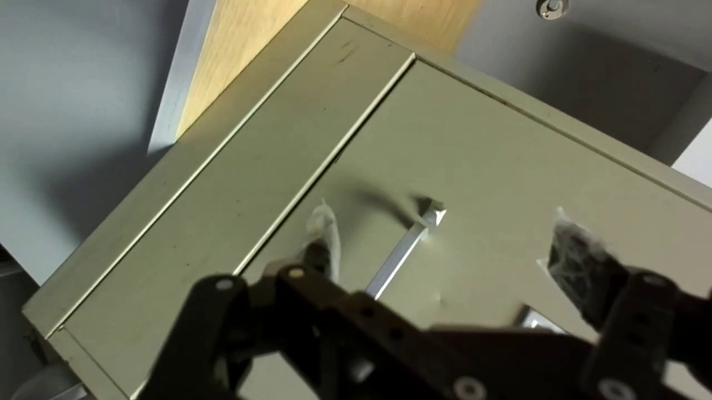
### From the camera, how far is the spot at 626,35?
839 millimeters

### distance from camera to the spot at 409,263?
308 millimeters

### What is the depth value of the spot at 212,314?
95 millimeters

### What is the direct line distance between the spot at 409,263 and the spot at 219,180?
174 millimeters

